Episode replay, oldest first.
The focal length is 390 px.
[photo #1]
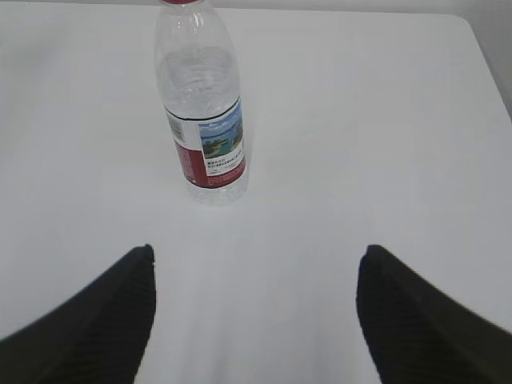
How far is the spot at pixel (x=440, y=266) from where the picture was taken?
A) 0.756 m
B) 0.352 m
B)
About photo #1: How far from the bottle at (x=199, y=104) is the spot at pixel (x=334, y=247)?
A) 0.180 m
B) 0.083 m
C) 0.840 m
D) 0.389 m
A)
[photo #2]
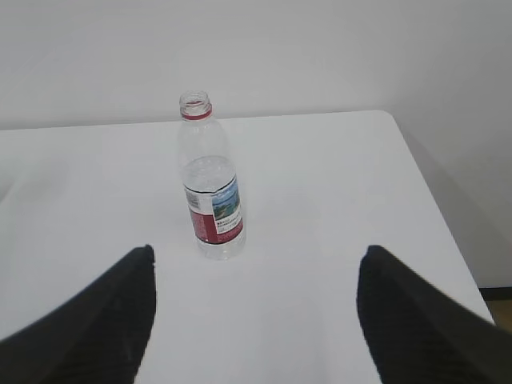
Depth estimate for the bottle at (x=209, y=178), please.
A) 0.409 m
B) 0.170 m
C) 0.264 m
A)
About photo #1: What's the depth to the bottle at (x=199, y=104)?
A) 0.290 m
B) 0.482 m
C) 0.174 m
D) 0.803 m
A)
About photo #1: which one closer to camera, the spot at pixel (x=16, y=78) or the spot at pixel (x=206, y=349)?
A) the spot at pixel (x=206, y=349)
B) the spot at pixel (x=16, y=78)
A)
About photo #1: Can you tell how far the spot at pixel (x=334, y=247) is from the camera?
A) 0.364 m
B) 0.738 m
A)
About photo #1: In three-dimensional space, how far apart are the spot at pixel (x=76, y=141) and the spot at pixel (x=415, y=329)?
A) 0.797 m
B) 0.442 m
B)
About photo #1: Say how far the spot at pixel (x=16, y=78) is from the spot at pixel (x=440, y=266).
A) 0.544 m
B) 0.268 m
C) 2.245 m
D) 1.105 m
A)
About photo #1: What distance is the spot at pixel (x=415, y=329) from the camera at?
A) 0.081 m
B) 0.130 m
A)
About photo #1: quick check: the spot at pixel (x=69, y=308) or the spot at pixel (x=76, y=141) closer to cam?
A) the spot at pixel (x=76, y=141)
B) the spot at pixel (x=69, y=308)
B)
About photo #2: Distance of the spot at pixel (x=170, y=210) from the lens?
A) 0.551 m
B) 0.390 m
A)
